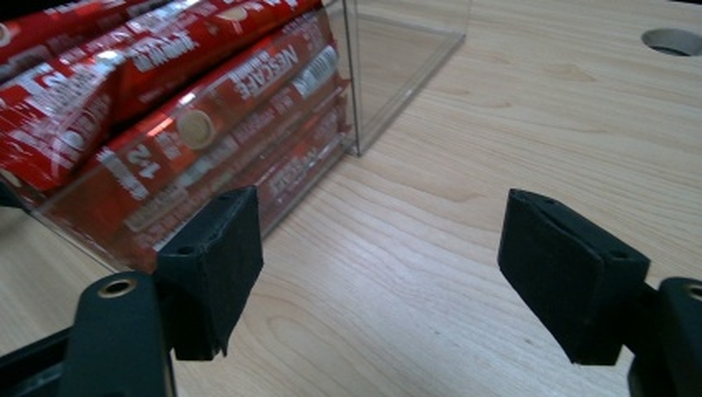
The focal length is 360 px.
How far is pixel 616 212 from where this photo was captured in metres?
0.201

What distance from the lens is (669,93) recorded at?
26.3cm

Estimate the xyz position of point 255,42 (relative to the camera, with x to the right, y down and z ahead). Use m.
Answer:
(-0.042, -0.070, 0.161)

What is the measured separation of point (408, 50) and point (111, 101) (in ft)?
0.851

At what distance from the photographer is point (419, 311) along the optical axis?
174mm

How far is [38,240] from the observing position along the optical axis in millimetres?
223

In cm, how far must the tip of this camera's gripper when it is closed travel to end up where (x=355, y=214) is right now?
10.3

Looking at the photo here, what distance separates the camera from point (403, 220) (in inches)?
8.22

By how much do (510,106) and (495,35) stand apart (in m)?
0.111

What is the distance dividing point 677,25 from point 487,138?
0.242 m

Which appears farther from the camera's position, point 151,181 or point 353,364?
point 353,364

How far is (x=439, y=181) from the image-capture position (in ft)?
0.742

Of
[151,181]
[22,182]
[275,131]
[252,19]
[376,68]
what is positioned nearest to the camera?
[22,182]

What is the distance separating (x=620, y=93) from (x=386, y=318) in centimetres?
24.8

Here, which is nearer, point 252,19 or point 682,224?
point 252,19

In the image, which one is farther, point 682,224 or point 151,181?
point 682,224

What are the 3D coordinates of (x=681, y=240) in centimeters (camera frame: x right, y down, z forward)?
(17.2, 2.2, 18.6)

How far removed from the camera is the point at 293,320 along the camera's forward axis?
17.6 cm

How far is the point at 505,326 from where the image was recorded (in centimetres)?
16.6

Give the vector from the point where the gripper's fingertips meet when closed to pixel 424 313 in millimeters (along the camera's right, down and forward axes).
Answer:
(27, 49, 61)

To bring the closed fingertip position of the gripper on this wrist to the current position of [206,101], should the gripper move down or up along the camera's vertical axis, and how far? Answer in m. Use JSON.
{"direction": "up", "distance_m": 0.044}

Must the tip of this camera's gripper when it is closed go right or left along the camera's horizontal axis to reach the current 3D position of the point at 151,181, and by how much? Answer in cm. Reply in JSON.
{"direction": "left", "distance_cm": 8.2}

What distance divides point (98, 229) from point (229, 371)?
8.6cm

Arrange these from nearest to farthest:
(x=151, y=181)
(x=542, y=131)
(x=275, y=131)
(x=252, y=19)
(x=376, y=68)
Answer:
(x=151, y=181), (x=252, y=19), (x=275, y=131), (x=542, y=131), (x=376, y=68)

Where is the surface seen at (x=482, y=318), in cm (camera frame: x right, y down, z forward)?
(6.2, 5.7, 16.9)

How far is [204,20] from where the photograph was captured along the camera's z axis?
0.143 metres

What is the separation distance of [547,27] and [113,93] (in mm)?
368
